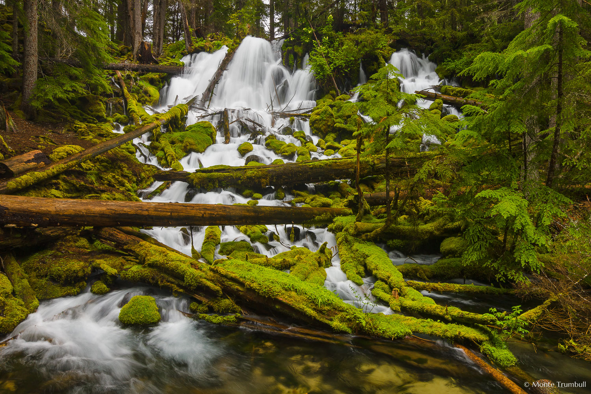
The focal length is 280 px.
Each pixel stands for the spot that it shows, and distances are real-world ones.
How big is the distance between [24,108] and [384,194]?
42.3 ft

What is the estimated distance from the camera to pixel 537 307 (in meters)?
3.98

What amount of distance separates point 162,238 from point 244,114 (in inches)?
459

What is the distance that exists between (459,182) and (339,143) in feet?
34.1

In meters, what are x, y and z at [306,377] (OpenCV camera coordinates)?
(0.14, 2.26, 3.52)

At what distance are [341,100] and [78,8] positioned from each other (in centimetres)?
1356

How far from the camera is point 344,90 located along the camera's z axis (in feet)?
69.2

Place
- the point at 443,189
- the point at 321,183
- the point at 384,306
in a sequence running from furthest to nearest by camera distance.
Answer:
the point at 321,183 → the point at 443,189 → the point at 384,306

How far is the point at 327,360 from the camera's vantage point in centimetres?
370

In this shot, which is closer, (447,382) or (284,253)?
(447,382)

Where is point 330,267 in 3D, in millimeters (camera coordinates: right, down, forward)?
(781, 1583, 6301)

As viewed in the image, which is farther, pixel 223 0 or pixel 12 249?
pixel 223 0

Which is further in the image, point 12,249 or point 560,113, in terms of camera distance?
point 12,249

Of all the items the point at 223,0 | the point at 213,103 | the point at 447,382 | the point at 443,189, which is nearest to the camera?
the point at 447,382

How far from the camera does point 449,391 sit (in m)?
3.16

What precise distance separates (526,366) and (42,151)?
36.5 feet

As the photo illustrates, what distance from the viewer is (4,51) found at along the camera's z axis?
9.20m

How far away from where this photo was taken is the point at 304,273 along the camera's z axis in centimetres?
539

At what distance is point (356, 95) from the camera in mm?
19469

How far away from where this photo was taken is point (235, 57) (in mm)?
22953

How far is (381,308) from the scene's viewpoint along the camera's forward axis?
4.79 meters

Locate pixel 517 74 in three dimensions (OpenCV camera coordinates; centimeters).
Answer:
(378, -209, 480)

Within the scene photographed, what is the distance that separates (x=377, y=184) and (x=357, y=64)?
47.1 ft
